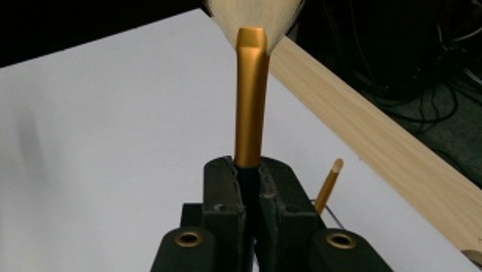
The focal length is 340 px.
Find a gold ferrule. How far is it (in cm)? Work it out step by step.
Position in the image: (250, 43)
Edge pixels: (251, 167), (253, 29)
Size in the image = sqrt((253 - 251)**2 + (167 - 29)**2) = 138 px
Physical size ~ 3.6 cm
Depth = focal length * physical size / size in the image = 340 * 3.6 / 138 = 8.9 cm
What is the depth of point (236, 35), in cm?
8.5
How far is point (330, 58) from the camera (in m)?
1.464
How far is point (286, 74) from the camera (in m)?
0.515
